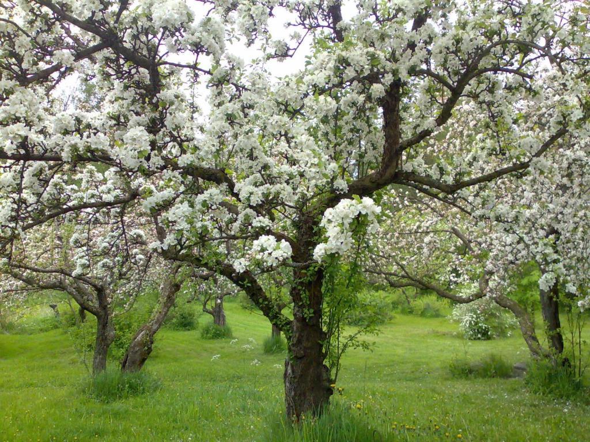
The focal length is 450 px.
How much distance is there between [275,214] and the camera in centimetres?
706

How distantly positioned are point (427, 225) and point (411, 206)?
1159 millimetres

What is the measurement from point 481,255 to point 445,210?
6510 mm

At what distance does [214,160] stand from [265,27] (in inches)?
75.5

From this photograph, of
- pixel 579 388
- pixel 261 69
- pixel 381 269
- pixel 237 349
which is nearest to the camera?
pixel 261 69

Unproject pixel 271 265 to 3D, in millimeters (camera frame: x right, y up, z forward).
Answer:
(-227, -434, 4402)

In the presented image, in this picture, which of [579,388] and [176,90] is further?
[579,388]

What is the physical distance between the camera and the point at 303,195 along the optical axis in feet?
17.7

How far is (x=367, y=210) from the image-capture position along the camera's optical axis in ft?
12.0

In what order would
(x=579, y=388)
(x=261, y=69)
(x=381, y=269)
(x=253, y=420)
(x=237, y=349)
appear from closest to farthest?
(x=261, y=69)
(x=253, y=420)
(x=579, y=388)
(x=381, y=269)
(x=237, y=349)

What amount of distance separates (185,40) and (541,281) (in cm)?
641

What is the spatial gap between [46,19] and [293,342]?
14.9 feet

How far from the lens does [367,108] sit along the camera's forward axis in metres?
6.00

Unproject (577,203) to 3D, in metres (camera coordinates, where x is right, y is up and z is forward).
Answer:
(4.76, 0.30, 7.62)

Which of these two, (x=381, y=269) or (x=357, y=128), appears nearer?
(x=357, y=128)

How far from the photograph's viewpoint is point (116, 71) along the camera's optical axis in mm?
5324

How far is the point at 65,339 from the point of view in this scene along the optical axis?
21.7 metres

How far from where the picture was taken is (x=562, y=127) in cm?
528

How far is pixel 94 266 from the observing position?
1098cm

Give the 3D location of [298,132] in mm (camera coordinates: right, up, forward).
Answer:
(35, 989, 5027)

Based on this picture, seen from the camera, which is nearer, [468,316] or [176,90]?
[176,90]

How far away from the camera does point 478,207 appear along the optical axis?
598 centimetres

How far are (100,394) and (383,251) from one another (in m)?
9.11
